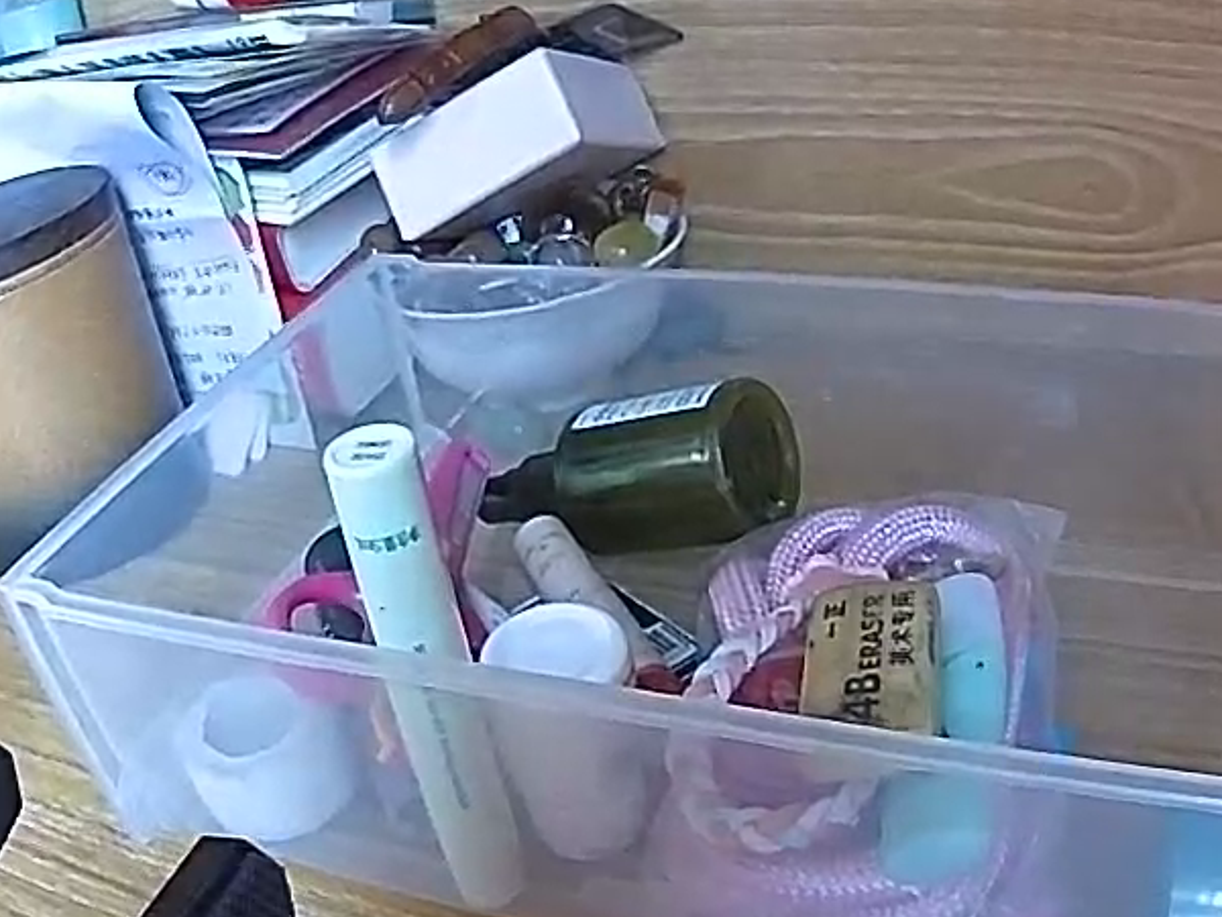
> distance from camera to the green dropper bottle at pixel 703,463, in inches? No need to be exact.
12
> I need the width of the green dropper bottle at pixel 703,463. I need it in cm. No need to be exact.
4
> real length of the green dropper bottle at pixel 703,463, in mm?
82
